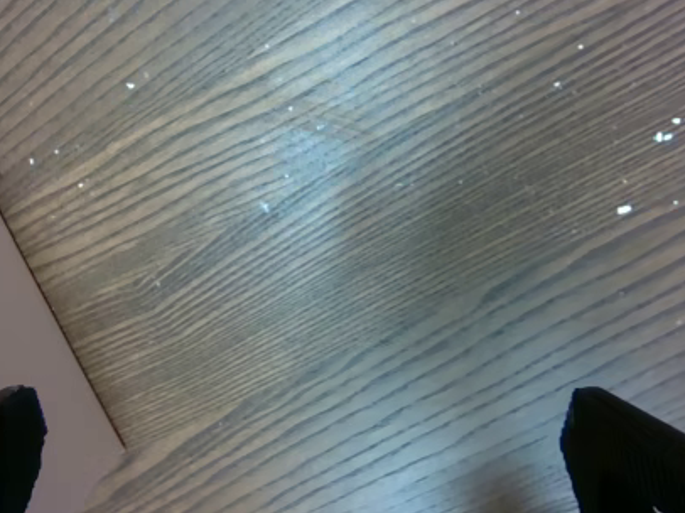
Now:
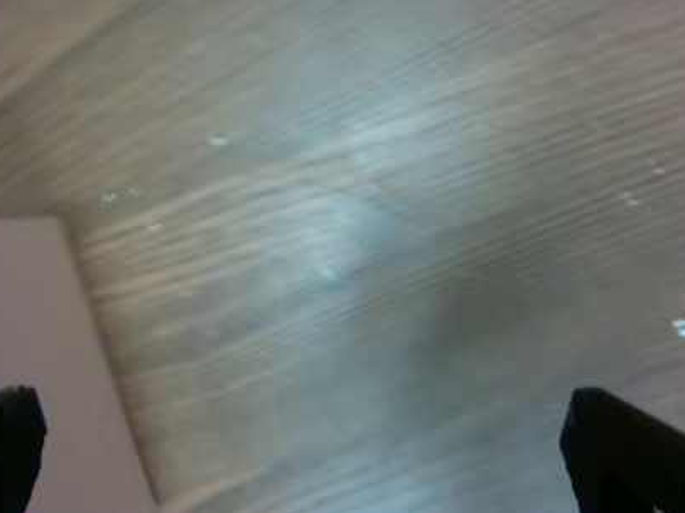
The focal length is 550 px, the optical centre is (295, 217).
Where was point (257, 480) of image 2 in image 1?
[224, 418]
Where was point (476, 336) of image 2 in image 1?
[417, 245]
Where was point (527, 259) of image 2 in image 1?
[457, 158]
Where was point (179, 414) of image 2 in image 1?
[139, 366]
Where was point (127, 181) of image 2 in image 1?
[45, 140]
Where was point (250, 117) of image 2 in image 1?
[157, 54]
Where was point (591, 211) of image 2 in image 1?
[516, 99]
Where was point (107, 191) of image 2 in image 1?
[30, 156]
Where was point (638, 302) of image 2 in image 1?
[573, 186]
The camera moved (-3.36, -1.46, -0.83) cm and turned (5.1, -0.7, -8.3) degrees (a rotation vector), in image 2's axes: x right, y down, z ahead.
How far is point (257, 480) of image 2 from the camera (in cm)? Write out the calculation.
Match in image 1: (224, 418)
Lens distortion: small
Without the rotation = (224, 418) rotated by (-5.1, 0.7, 8.3) degrees = (195, 462)
Disparity in x = 195 − 257 = -62 px
Pixels from centre = 195 − 295 = -100 px
Depth = (focal length × move right − pixels from centre × move ahead) ÷ disparity = (550 × (-3.36) − (-100) × (-0.83)) ÷ (-62) = (-1848 − 83) ÷ (-62) = -1931 ÷ (-62) = 31.1 cm
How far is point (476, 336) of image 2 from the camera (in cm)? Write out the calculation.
Match in image 1: (417, 245)
Lens distortion: small
Without the rotation = (417, 245) rotated by (-5.1, 0.7, 8.3) degrees = (416, 313)
Disparity in x = 416 − 476 = -60 px
Pixels from centre = 416 − 295 = 121 px
Depth = (focal length × move right − pixels from centre × move ahead) ÷ disparity = (550 × (-3.36) − 121 × (-0.83)) ÷ (-60) = (-1848 − (-100.43)) ÷ (-60) = -1747.57 ÷ (-60) = 29.1 cm
